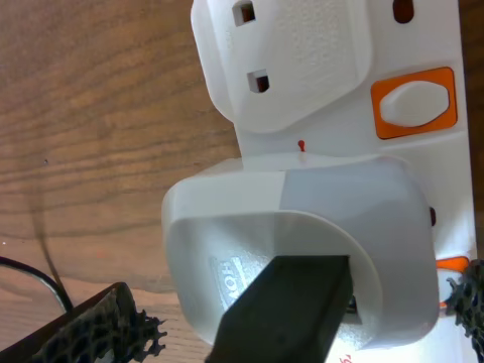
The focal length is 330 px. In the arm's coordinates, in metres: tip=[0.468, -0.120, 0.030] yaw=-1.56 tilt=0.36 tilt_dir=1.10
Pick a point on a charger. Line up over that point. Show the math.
Charger: pixel (285, 313)
Spot straight below the gripper: (322, 237)
Offset right in the picture ≈ 0.012 m, after correcting for the viewing angle (in raw pixels, the point is left of the landing spot)
Offset up in the picture ≈ 0.025 m, after correcting for the viewing angle (in raw pixels, the point is below the landing spot)
Picture right, in the arm's axes = (cos(yaw), sin(yaw)) = (cos(-1.56), sin(-1.56)) = (0.011, -1.000)
Picture up, in the arm's axes = (-sin(yaw), cos(yaw)) = (1.000, 0.011)
Move = offset right × picture right + offset up × picture up = 0.012 × (0.011, -1.000) + 0.025 × (1.000, 0.011) = (0.025, -0.012) m
Goal = tip + move = (0.468, -0.120) + (0.025, -0.012) = (0.493, -0.132) m
Length of the move = √(0.025² + (-0.012)²) = 0.028 m
Already lined up (within 0.02 m)? 0.028 ≥ 0.02, so no
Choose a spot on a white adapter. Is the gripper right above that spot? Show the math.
White adapter: pixel (300, 242)
Spot straight below the gripper: (322, 237)
Offset right in the picture ≈ 0.009 m, after correcting for the viewing angle (in raw pixels, the point is left of the landing spot)
Offset up in the picture ≈ 0.028 m
Picture right, in the arm's axes = (cos(yaw), sin(yaw)) = (cos(-1.56), sin(-1.56)) = (0.011, -1.000)
Picture up, in the arm's axes = (-sin(yaw), cos(yaw)) = (1.000, 0.011)
Move = offset right × picture right + offset up × picture up = 0.009 × (0.011, -1.000) + 0.028 × (1.000, 0.011) = (0.028, -0.009) m
Goal = tip + move = (0.468, -0.120) + (0.028, -0.009) = (0.496, -0.129) m
Length of the move = √(0.028² + (-0.009)²) = 0.029 m
Lined up (within 0.02 m)? 0.029 ≥ 0.02, so no
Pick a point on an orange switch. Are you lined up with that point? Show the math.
Orange switch: pixel (414, 103)
Spot straight below the gripper: (322, 237)
Offset right in the picture ≈ 0.031 m
Offset up in the picture ≈ 0.056 m
Picture right, in the arm's axes = (cos(yaw), sin(yaw)) = (cos(-1.56), sin(-1.56)) = (0.011, -1.000)
Picture up, in the arm's axes = (-sin(yaw), cos(yaw)) = (1.000, 0.011)
Move = offset right × picture right + offset up × picture up = 0.031 × (0.011, -1.000) + 0.056 × (1.000, 0.011) = (0.056, -0.030) m
Goal = tip + move = (0.468, -0.120) + (0.056, -0.030) = (0.524, -0.150) m
Length of the move = √(0.056² + (-0.030)²) = 0.064 m
Lined up (within 0.02 m)? 0.064 ≥ 0.02, so no
